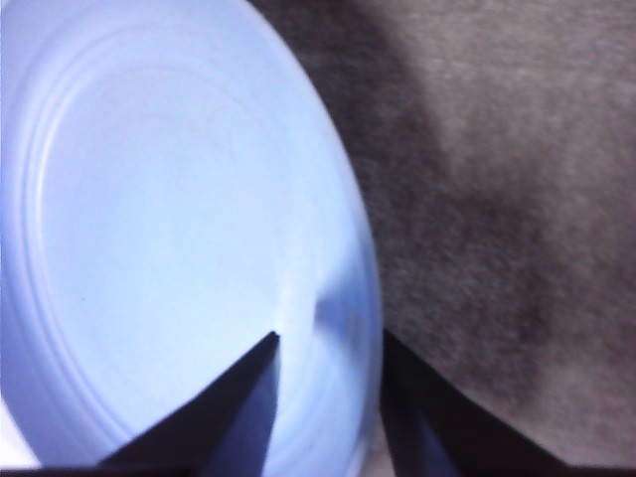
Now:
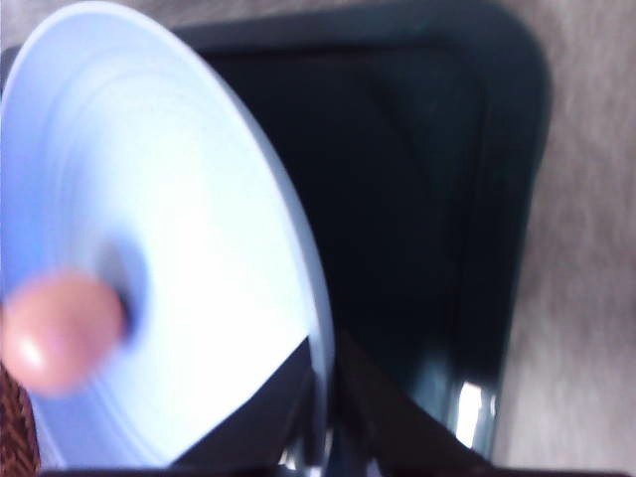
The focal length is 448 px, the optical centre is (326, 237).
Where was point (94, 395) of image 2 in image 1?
out of view
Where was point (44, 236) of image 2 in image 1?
out of view
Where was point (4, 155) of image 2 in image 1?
out of view
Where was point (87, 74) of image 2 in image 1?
out of view
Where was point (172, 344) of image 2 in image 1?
out of view
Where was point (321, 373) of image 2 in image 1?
on the gripper
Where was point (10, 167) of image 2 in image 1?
out of view
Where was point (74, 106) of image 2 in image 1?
out of view
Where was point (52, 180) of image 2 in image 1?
out of view
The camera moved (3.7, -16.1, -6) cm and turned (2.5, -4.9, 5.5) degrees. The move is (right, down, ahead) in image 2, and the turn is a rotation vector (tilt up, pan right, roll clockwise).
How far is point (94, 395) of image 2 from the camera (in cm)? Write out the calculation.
In image 1: out of view, so can't triangulate
Depth ≈ 20.3 cm
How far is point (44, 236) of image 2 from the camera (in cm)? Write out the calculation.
In image 1: out of view, so can't triangulate
Depth ≈ 21.1 cm
